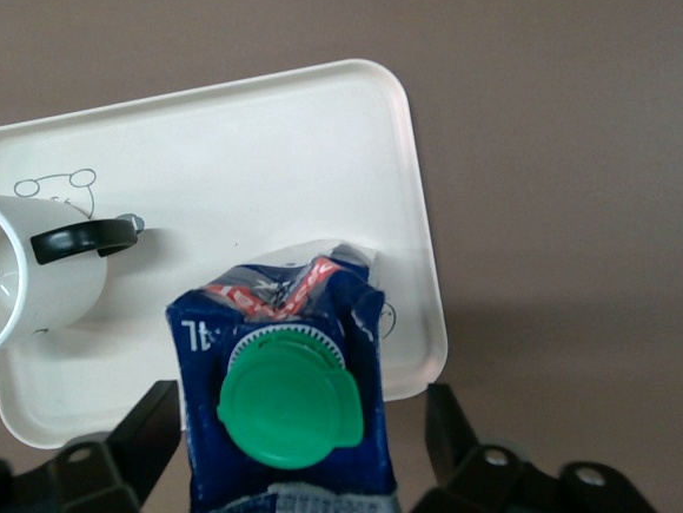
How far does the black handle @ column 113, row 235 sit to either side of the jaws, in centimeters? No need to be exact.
Left: 12 centimeters.
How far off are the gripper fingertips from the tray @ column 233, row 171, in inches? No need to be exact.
About 7 inches.
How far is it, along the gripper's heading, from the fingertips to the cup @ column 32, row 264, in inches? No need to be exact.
About 3 inches.
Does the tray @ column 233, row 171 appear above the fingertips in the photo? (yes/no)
Yes.
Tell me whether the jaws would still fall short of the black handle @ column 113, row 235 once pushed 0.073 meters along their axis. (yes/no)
Yes.
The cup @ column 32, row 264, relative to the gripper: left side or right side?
Left.
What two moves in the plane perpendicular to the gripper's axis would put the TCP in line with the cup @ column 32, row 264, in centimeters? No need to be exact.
Left: 15 centimeters and up: 3 centimeters.
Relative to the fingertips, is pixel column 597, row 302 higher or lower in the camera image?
Higher.
